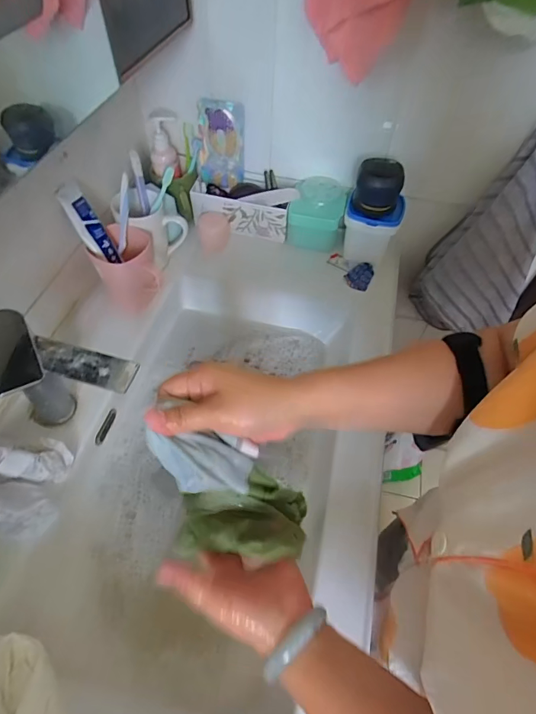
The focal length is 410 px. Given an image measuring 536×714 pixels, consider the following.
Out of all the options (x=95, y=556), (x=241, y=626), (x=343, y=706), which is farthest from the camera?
(x=95, y=556)

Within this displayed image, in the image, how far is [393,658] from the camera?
1.213 feet

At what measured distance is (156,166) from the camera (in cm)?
73.1

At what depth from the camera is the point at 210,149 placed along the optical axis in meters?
0.74

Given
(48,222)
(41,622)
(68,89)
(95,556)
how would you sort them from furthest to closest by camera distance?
1. (68,89)
2. (48,222)
3. (95,556)
4. (41,622)

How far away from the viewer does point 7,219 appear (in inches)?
22.18

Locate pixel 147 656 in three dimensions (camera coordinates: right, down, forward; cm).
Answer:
(-13.3, 33.3, 44.1)

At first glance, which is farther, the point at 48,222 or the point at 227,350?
the point at 227,350

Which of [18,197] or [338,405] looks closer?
[338,405]

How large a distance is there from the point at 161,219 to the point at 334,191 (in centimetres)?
31.3

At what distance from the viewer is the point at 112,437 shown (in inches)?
23.36

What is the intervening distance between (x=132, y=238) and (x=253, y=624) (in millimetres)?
556

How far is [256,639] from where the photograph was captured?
0.32 metres

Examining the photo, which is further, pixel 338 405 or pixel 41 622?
pixel 41 622

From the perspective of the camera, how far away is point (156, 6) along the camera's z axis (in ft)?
1.83

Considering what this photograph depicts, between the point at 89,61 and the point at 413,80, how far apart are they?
1.779 ft

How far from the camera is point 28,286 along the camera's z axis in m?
0.62

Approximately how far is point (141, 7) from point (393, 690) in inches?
30.87

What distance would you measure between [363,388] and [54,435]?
417 millimetres

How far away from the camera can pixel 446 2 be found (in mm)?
538

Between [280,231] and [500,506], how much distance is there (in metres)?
0.62

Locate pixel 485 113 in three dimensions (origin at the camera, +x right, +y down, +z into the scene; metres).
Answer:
(0.329, -0.366, 0.621)

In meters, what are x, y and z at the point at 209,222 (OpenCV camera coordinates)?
(-0.106, -0.246, 0.757)
